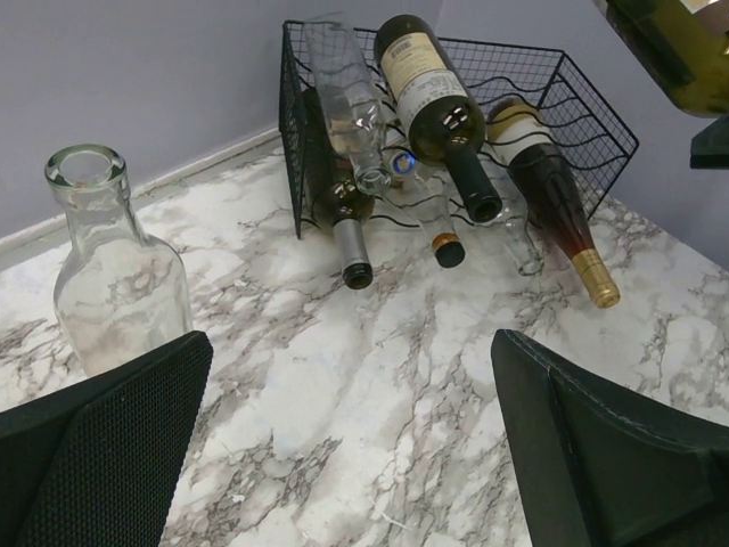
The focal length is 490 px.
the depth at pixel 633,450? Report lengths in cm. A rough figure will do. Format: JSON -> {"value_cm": 7}
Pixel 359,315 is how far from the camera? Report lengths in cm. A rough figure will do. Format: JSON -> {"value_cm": 50}
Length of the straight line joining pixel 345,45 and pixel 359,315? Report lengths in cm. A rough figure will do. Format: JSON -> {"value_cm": 29}
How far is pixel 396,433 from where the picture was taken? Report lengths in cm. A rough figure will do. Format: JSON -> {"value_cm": 42}
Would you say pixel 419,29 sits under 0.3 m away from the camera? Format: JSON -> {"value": false}
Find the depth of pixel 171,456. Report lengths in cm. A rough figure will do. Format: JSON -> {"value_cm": 12}
